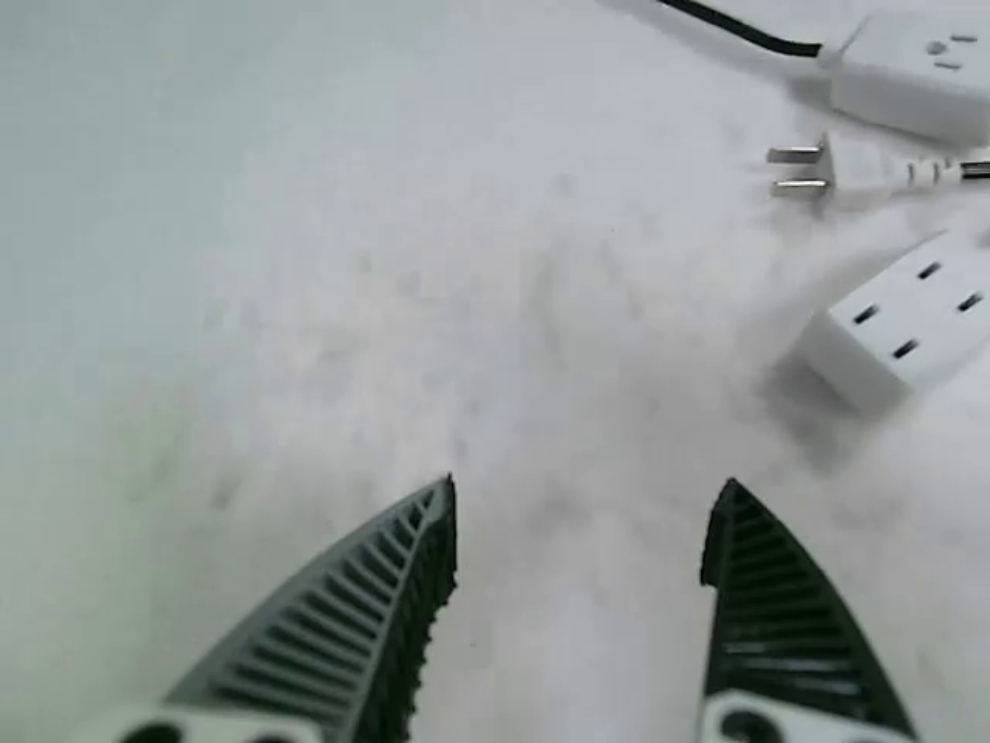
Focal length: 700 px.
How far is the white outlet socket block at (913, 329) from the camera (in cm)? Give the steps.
Physical span ≈ 3.1 cm
Endpoints: (877, 276), (944, 375)
Apparent span = √((944 - 877)² + (375 - 276)²) = 120 px
Depth = focal length · physical span / apparent span = 700 · 3.1 / 120 = 18.1 cm
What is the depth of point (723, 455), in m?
0.186
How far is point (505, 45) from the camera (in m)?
0.279
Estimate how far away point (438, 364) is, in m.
0.215
